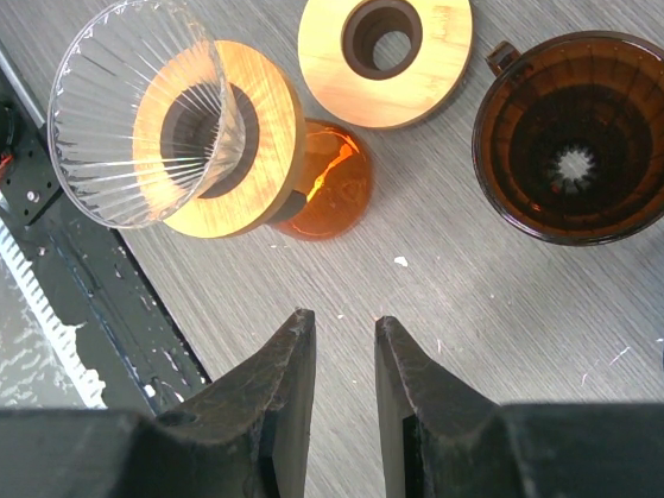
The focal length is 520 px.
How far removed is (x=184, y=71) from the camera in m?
0.250

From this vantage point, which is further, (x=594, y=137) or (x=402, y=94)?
(x=402, y=94)

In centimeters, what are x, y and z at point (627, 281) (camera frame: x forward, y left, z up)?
(31.1, -18.5, -2.0)

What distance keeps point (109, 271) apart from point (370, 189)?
10.28 inches

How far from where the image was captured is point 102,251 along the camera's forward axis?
482mm

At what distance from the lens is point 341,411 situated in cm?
38.6

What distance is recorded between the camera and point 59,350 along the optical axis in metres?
0.498

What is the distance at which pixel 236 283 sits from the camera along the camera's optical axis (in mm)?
425

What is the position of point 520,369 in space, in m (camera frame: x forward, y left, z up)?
(0.336, -0.126, -0.080)

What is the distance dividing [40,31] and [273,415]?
573 millimetres

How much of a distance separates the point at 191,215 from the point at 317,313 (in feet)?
0.513

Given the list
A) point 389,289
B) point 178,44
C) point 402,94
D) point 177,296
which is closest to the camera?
point 178,44

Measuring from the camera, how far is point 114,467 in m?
0.033

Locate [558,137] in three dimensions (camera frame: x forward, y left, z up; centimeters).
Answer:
(31.5, -14.1, 6.9)

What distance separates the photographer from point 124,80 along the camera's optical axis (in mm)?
251

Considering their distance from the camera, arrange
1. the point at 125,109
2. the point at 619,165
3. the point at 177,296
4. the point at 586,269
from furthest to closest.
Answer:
the point at 177,296 → the point at 586,269 → the point at 619,165 → the point at 125,109

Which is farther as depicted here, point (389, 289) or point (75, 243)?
point (75, 243)

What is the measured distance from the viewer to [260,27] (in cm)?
41.9

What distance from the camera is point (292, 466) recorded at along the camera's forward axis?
9.5 centimetres

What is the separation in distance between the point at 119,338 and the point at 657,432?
1.616ft

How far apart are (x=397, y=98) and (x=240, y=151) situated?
0.140 metres

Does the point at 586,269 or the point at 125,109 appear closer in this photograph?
the point at 125,109

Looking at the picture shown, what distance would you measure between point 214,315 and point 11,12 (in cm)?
38.5
